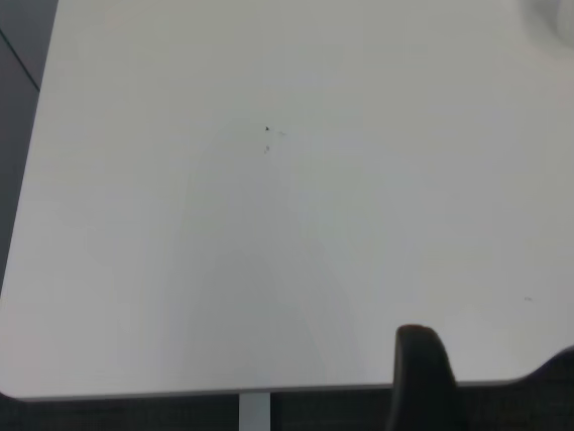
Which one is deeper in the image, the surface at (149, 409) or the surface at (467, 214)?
The surface at (149, 409).

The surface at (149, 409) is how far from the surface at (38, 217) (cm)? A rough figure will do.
~78 cm.

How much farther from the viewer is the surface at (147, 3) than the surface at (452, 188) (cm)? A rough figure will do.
~12 cm.

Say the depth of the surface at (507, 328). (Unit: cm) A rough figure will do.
~47 cm.

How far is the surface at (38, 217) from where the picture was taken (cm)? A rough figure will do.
~54 cm.

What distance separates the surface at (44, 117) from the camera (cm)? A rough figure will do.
~59 cm.

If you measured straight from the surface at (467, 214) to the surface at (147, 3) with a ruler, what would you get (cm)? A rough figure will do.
~39 cm.

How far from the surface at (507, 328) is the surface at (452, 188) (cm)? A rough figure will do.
~13 cm.

